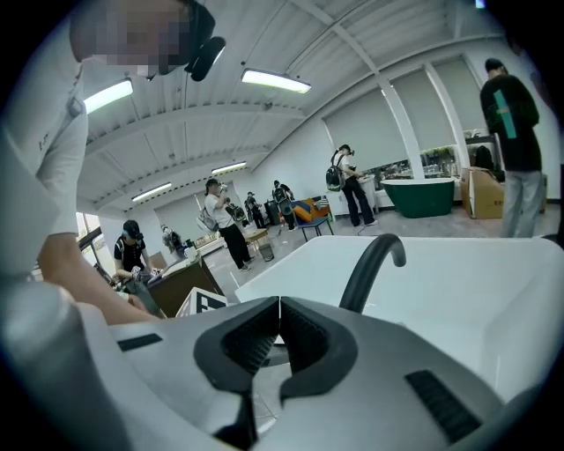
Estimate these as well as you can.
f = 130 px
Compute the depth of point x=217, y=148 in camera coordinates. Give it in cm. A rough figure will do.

Around 279 cm.

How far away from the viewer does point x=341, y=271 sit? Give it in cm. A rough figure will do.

Maybe 80 cm.

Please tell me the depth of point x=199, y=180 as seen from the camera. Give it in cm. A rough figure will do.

Somewhere near 387 cm.

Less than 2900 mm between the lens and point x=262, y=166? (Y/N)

N

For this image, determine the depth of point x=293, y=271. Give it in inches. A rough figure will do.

Maybe 31 in.

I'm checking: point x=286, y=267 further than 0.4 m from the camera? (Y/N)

Y

